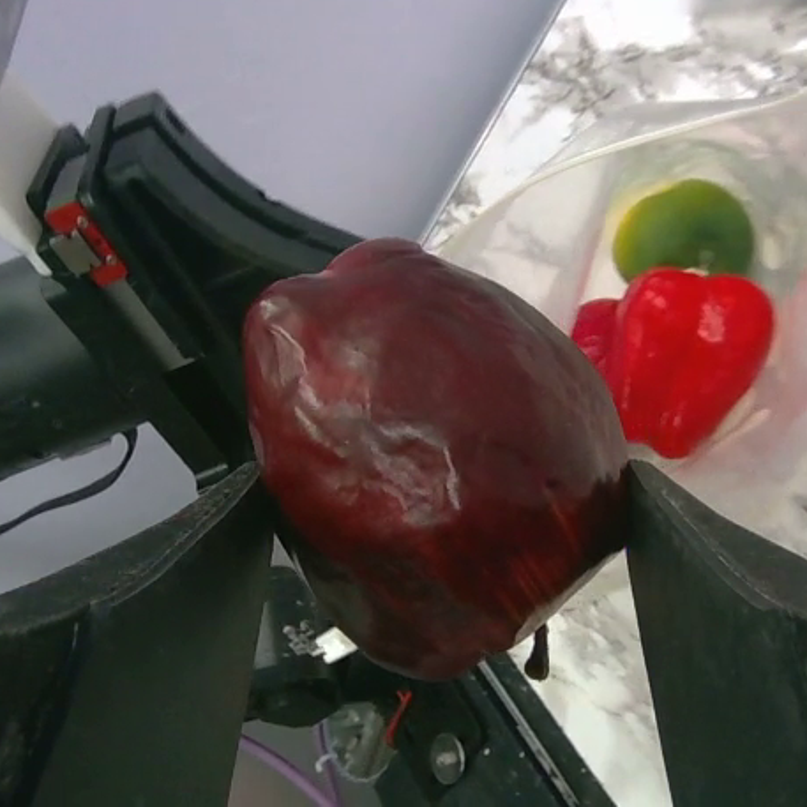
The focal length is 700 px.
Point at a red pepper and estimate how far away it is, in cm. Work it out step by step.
Position in the image: (693, 339)
Opposite edges: (642, 442), (717, 276)
Size in pixels = sqrt((717 - 642)**2 + (442 - 276)**2) = 182 px
Real size ~ 8.2 cm
Distance = focal length * real size / size in pixels = 700 * 8.2 / 182 = 31.5 cm
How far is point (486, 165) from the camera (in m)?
0.583
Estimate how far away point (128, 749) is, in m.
0.080
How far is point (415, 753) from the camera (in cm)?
47.4
